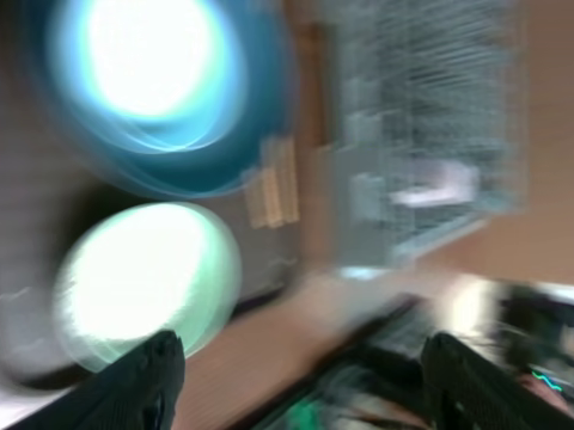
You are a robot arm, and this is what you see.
how far is it point (452, 382) to point (288, 198)
I need it in m.
Answer:
0.360 metres
Please report the distance between the lens and point (40, 257). I need it in m.
Answer:
0.267 metres
Which is closer to where the photo was taken from, point (75, 176) or point (452, 382)?
Answer:
point (452, 382)
Do you think point (268, 411) or point (444, 278) is closer to the camera?
Answer:
point (268, 411)
Which is the more faraway one, point (138, 299) or point (288, 198)?
Answer:
point (288, 198)
